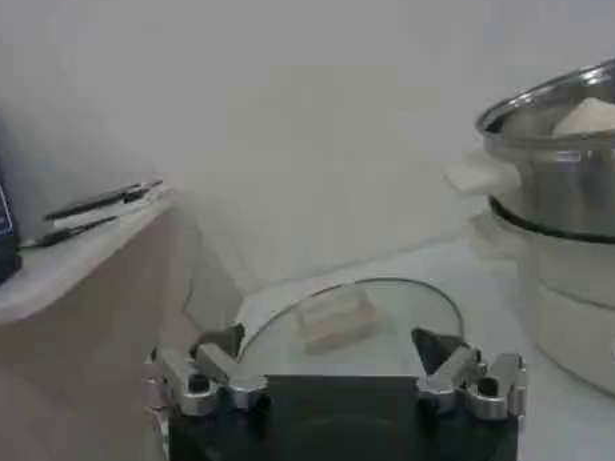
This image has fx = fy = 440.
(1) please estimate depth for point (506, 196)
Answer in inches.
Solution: 13.7 inches
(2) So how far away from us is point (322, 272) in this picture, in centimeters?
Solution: 75.1 centimeters
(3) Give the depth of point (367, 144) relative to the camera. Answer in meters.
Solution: 0.667 meters
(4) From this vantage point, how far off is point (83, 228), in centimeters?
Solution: 64.4 centimeters
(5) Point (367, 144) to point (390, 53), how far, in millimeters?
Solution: 132 millimeters
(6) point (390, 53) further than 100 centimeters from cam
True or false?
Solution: false
